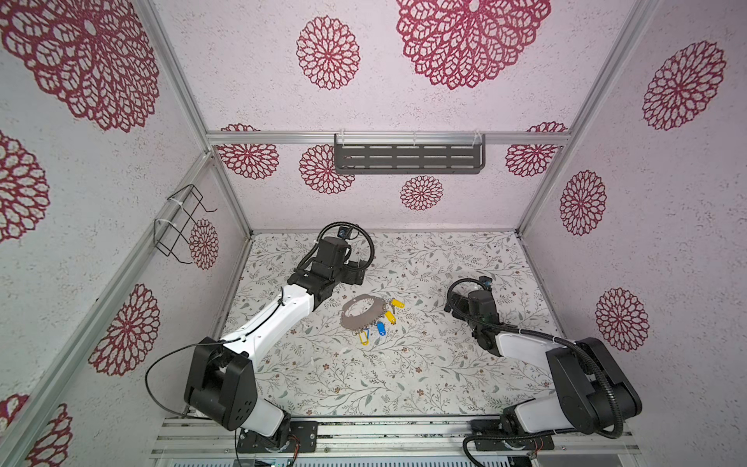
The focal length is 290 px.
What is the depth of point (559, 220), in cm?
105.0
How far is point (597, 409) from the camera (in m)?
0.43
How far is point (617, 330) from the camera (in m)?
0.81
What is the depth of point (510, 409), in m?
0.67
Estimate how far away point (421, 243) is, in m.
1.20
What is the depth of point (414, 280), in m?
1.09
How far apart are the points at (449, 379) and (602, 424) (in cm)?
45.2
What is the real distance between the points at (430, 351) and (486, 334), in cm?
25.5
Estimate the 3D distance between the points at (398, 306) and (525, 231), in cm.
68.3
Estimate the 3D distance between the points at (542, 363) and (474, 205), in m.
0.78
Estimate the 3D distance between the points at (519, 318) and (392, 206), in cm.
62.9
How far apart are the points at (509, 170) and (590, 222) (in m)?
0.32
